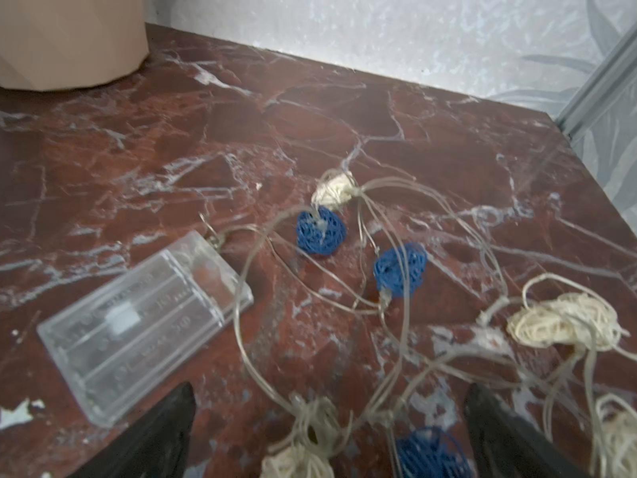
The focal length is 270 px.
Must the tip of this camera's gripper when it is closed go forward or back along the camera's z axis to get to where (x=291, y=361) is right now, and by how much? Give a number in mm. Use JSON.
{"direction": "forward", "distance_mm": 47}

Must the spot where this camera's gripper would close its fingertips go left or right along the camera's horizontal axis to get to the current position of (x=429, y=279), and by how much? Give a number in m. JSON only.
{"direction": "right", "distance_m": 0.073}

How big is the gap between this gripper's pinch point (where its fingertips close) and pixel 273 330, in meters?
0.062

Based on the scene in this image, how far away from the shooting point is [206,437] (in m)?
0.120

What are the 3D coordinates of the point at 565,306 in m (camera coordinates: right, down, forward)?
(0.142, 0.036, 0.148)

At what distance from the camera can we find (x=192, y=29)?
15.19 inches

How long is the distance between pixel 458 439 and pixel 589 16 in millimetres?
478

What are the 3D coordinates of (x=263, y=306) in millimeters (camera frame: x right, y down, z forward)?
(-32, 37, 157)

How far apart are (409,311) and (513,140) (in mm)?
271

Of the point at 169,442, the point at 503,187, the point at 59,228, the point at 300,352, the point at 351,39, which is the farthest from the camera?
the point at 351,39

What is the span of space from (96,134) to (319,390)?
0.249 meters

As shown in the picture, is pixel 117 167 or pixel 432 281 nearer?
pixel 432 281

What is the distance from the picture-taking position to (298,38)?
1.252 ft

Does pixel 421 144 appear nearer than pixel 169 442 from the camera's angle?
No

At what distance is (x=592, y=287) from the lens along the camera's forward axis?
0.197 metres

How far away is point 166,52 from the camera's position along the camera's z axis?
1.038ft

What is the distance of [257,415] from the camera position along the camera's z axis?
4.98 inches

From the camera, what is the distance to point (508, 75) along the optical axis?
377mm

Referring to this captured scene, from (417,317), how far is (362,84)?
0.286 metres

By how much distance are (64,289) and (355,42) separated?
40.9cm

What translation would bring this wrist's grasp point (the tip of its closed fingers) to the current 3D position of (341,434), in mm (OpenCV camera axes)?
(7, 35, 31)

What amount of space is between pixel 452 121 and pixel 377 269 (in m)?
0.249

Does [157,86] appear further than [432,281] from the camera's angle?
Yes

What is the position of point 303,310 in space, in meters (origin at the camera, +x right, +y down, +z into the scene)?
(-0.009, 0.039, 0.159)

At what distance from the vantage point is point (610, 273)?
20.7cm

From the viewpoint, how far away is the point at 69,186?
19.0 cm

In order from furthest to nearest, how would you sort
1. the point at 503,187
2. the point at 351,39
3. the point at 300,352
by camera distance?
the point at 351,39 > the point at 503,187 > the point at 300,352
